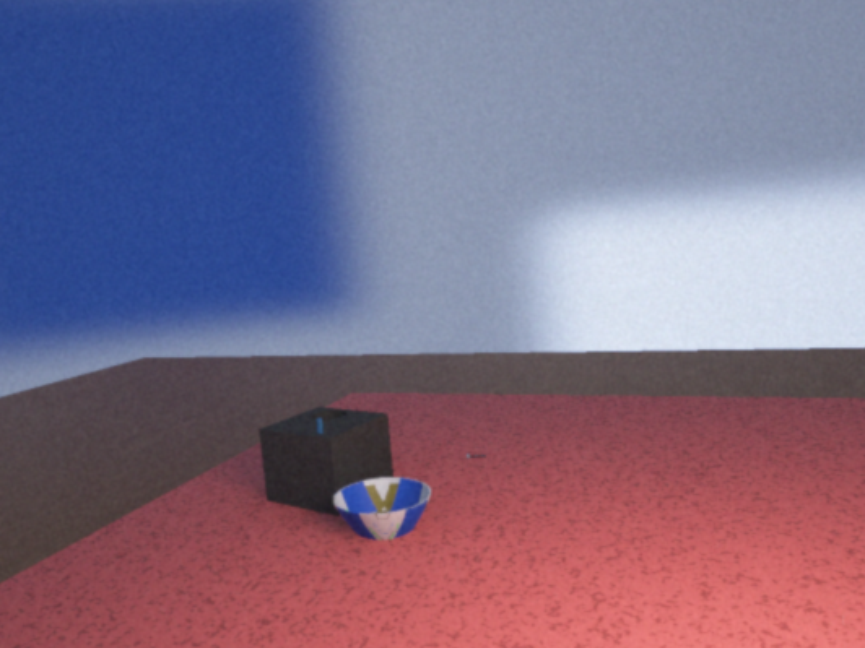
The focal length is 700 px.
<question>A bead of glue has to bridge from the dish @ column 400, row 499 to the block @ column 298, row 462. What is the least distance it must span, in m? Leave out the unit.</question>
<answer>0.01</answer>
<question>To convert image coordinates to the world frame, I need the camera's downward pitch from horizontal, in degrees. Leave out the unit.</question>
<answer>8</answer>
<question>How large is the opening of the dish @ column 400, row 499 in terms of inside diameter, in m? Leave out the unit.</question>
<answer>0.08</answer>
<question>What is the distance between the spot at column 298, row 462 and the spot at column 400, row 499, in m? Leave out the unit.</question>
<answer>0.10</answer>
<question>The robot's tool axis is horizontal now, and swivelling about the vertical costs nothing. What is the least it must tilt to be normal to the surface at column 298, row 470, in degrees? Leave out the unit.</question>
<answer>0</answer>
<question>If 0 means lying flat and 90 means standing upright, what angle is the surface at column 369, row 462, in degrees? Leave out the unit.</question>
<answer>90</answer>
